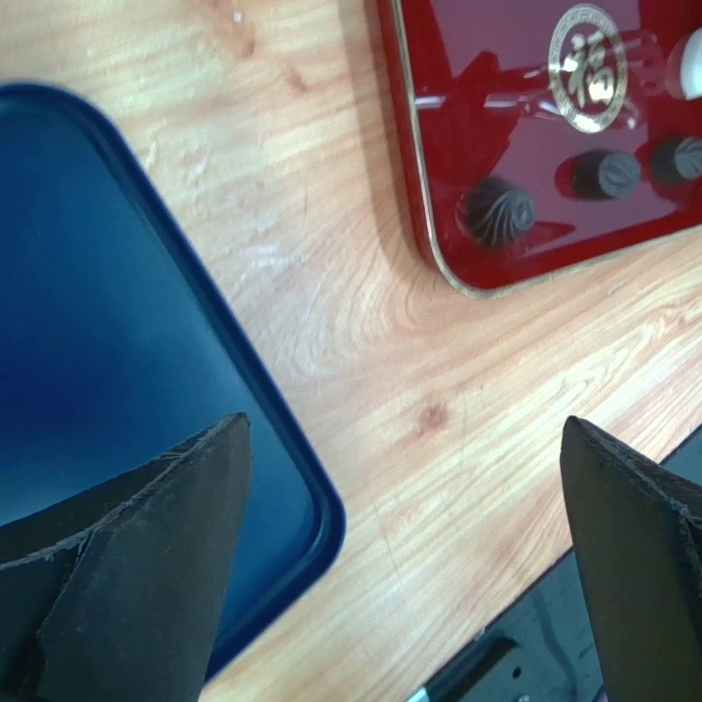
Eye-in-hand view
With two side-by-side cameras at this spot, which would have the smaller pixel offset between views: the blue lid seen at (12, 344) or the gold Chinese character seen at (592, 84)?
Answer: the gold Chinese character
If something were placed exactly halfway between the gold Chinese character seen at (592, 84) and the blue lid seen at (12, 344), would it appear to the right of the gold Chinese character seen at (592, 84)?
Answer: no
Suppose the photo is turned upside down. Does the blue lid seen at (12, 344) end up nearer the bottom than the gold Chinese character seen at (592, 84)?
Answer: no
Suppose the gold Chinese character seen at (592, 84) and the blue lid seen at (12, 344) traded spots. Would the gold Chinese character seen at (592, 84) then be nearer the camera than the blue lid seen at (12, 344)?
Answer: yes
Which way, right or left in the image, would the blue lid seen at (12, 344) be shoved if the gold Chinese character seen at (592, 84) were pushed straight into it?
Answer: left
